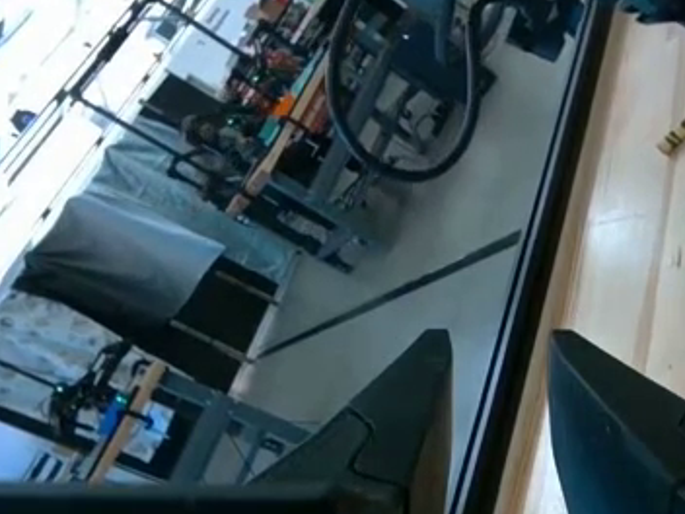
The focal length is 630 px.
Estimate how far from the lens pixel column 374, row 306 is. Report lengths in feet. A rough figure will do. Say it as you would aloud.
Eleven feet.
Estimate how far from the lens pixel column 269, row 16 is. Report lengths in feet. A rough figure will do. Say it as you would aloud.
Twelve feet.
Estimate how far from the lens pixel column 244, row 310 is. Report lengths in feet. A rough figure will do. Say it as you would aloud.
Twelve feet.
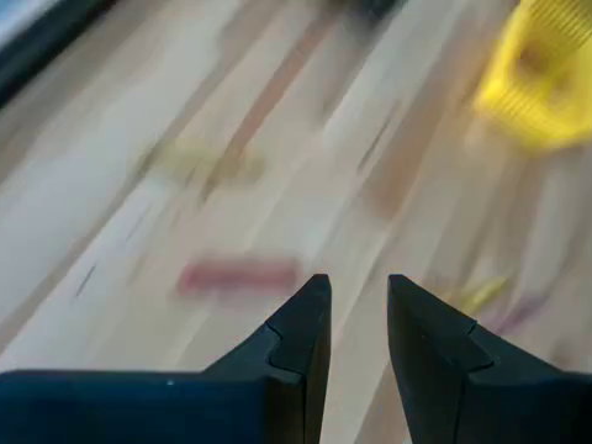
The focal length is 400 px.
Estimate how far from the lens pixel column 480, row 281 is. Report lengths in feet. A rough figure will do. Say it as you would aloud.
One foot.
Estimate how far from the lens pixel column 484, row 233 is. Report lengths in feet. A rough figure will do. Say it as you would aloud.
One foot.
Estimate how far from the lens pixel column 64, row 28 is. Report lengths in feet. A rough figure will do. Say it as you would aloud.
One foot.
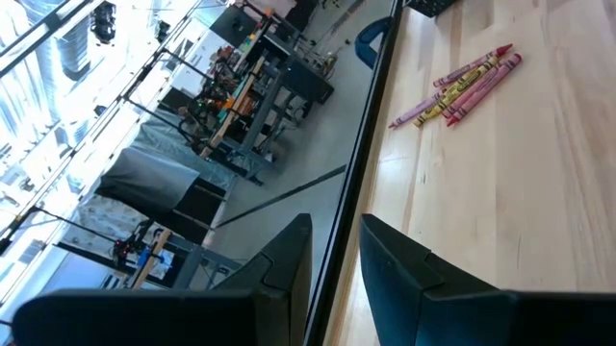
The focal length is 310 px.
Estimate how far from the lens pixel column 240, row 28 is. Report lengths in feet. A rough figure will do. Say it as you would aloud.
Eleven feet.
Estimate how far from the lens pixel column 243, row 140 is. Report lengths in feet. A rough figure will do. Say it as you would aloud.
Eleven feet.
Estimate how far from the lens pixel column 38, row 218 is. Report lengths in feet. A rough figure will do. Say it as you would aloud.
Eleven feet.
